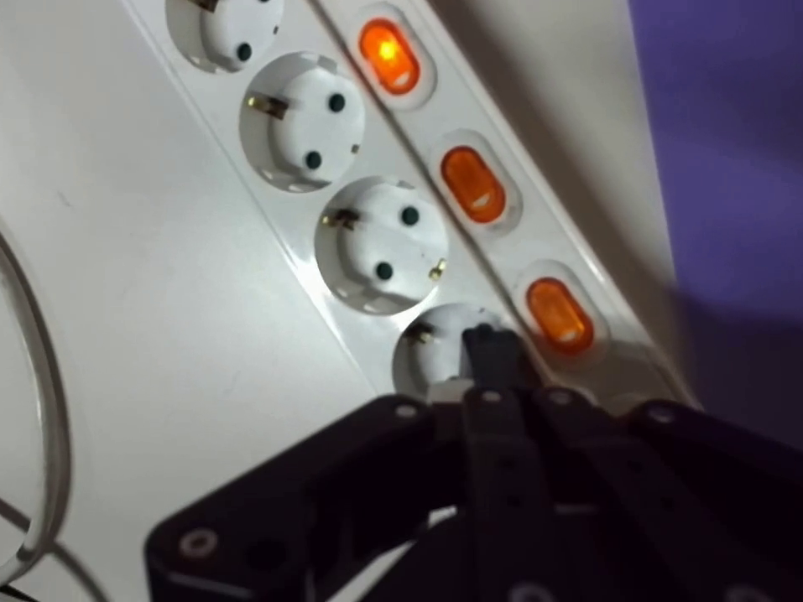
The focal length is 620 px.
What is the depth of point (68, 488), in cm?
27.7
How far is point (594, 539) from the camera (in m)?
0.090
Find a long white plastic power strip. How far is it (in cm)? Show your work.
Pixel: (421, 273)
Endpoints: (297, 275), (511, 131)
Span in pixels = √((511 - 297)² + (275 - 131)²) = 258 px
Physical span ≈ 7.6 cm
Distance from the camera = focal length × physical span / span in pixels = 620 × 7.6 / 258 = 18.3 cm
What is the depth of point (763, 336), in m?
0.182
